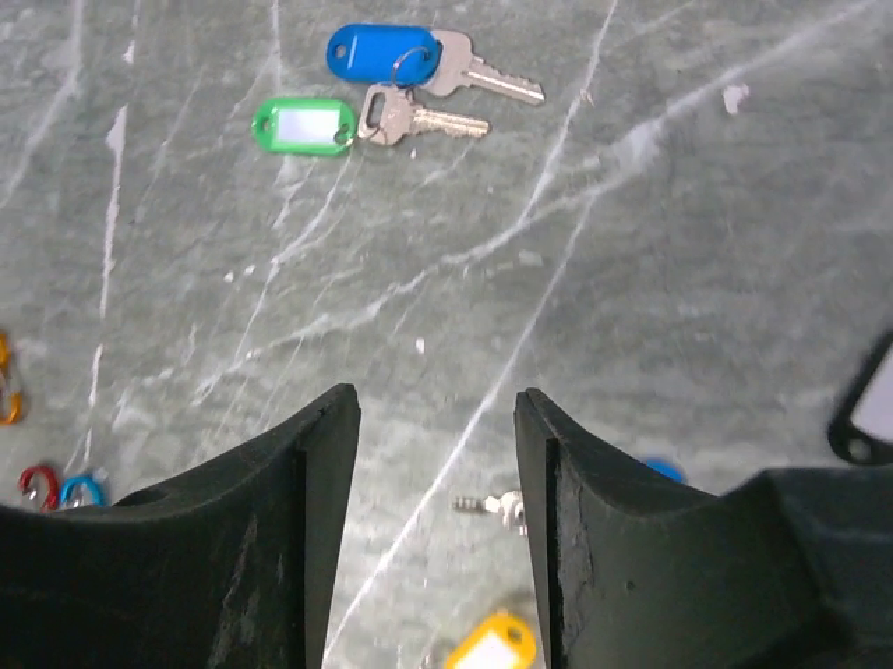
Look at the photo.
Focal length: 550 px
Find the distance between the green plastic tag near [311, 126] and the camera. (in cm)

22.4 cm

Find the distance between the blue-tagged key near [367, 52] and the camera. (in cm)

21.5 cm

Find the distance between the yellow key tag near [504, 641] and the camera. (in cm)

20.0 cm

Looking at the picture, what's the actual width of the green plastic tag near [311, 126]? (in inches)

0.9 in

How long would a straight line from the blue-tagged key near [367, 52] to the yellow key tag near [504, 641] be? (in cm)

23.1 cm

